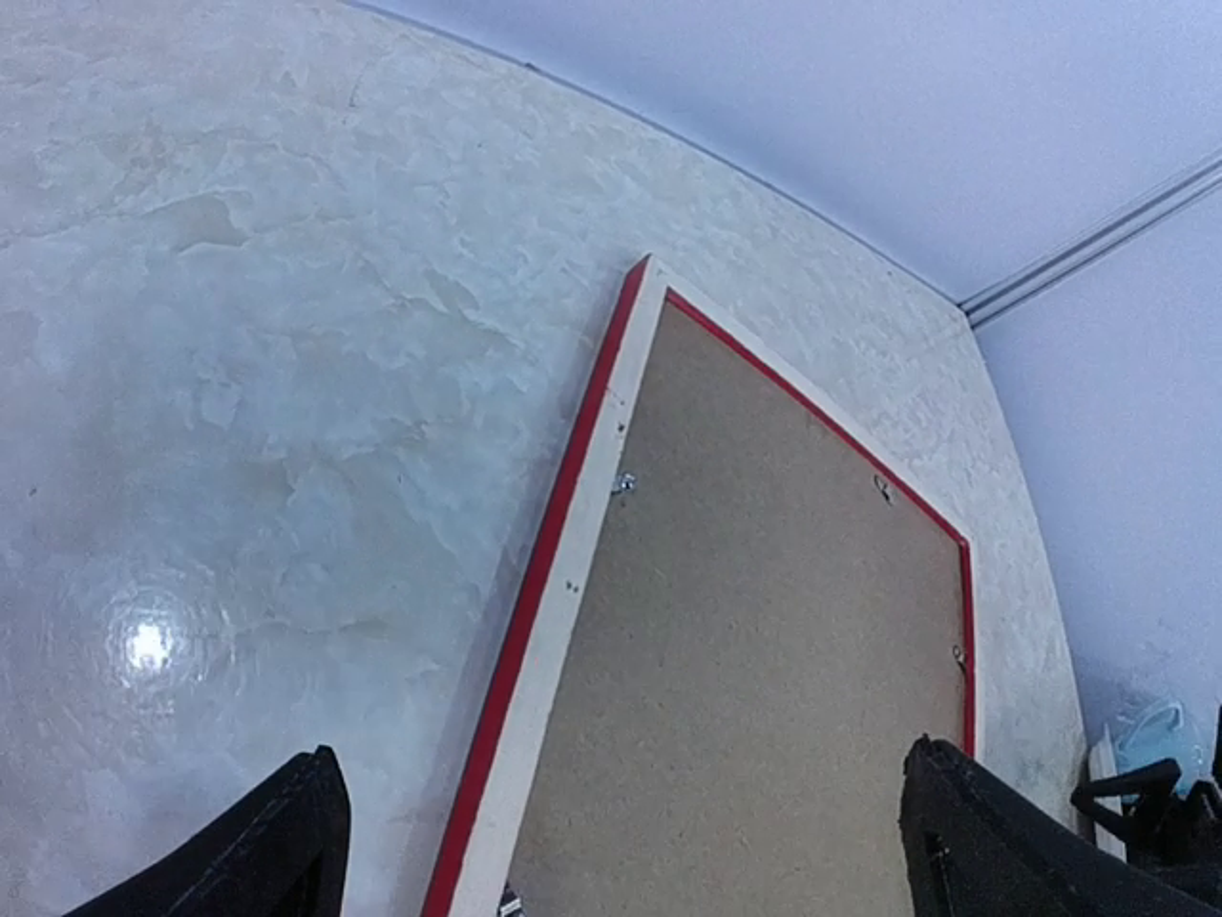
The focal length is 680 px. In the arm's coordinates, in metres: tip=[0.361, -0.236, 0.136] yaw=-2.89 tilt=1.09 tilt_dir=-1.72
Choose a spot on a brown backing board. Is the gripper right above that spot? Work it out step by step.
Brown backing board: pixel (770, 625)
Going straight down, the gripper lands at: (376, 786)
Offset right in the image ≈ 0.173 m
Offset up in the image ≈ 0.075 m
Image right, in the arm's axes = (cos(yaw), sin(yaw)) = (cos(-2.89), sin(-2.89)) = (-0.969, -0.249)
Image up, in the arm's axes = (-sin(yaw), cos(yaw)) = (0.249, -0.969)
Move = offset right × image right + offset up × image up = 0.173 × (-0.969, -0.249) + 0.075 × (0.249, -0.969) = (-0.149, -0.116) m
Goal = tip + move = (0.361, -0.236) + (-0.149, -0.116) = (0.212, -0.352) m
Length of the move = √((-0.149)² + (-0.116)²) = 0.189 m
Lined up (within 0.02 m)? 0.189 ≥ 0.02, so no
